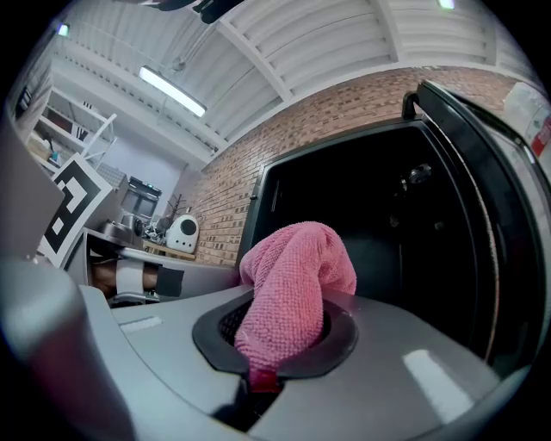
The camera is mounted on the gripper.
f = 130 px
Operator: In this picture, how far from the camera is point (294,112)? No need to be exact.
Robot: 1.1 m
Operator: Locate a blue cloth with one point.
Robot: not visible
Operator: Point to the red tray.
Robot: not in this picture
